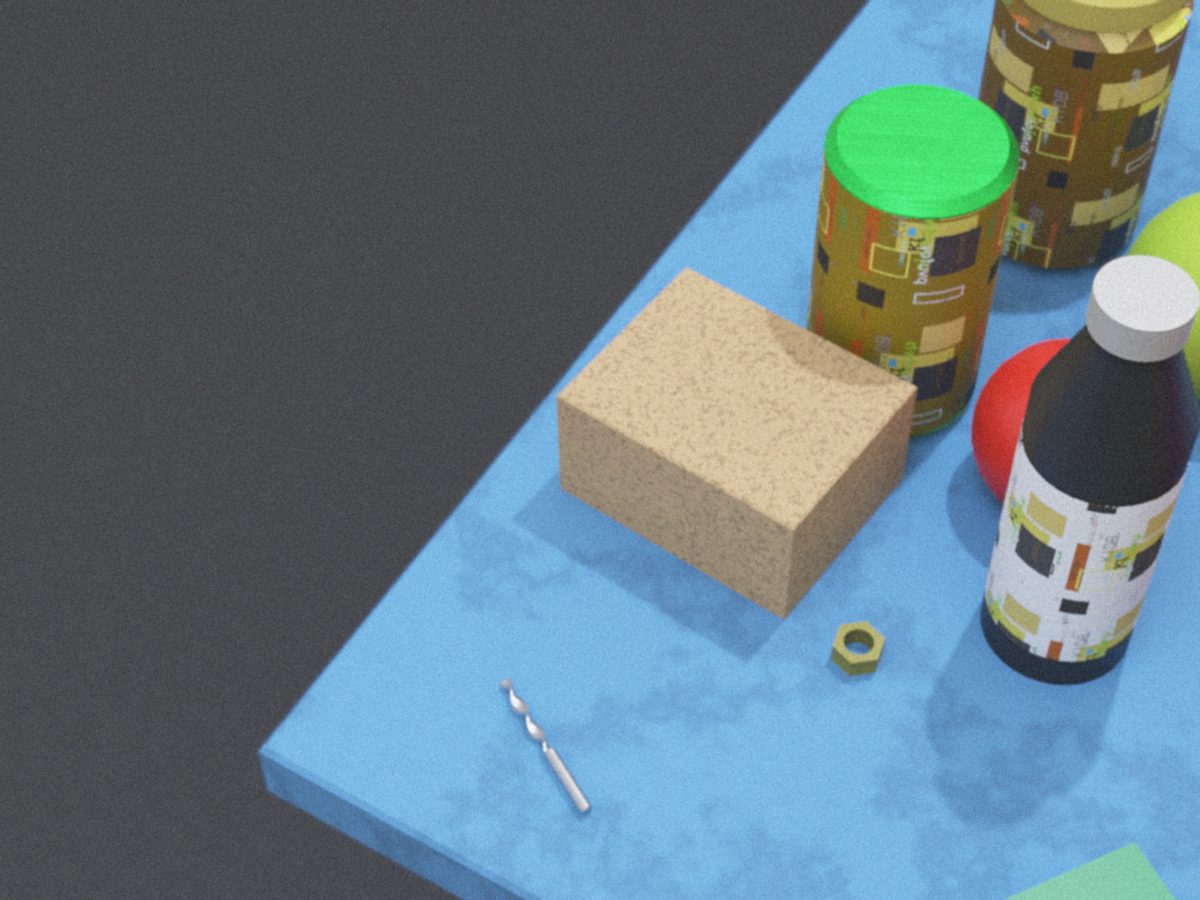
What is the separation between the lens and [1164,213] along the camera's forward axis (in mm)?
768

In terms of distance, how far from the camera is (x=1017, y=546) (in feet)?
2.209

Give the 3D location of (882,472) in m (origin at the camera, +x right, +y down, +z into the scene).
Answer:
(0.100, 0.008, 0.741)

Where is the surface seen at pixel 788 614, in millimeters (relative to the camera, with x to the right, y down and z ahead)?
(66, 58, 729)

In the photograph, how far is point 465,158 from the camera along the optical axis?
2003 millimetres

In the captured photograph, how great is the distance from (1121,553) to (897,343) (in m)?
0.123

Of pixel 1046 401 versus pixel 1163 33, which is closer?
pixel 1046 401

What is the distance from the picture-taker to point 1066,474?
631 millimetres

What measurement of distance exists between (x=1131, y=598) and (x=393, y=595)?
253mm

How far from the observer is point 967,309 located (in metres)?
0.730

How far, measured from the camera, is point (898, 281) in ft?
2.337

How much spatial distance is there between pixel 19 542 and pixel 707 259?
1.028 metres

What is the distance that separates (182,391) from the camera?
1.818m

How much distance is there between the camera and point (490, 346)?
1.848 metres

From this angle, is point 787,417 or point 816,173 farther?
point 816,173

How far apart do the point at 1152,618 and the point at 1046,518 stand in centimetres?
10.1

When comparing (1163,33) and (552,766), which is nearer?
(552,766)
